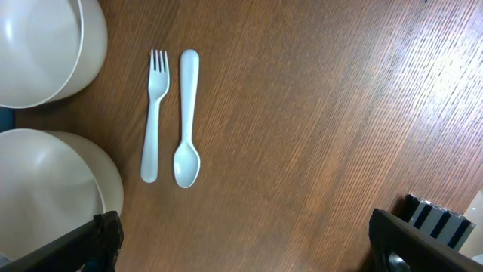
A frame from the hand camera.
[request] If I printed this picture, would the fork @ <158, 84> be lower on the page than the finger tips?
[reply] no
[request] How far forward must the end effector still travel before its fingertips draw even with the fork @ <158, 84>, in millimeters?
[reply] 215
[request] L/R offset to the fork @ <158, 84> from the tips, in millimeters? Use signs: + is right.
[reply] -97
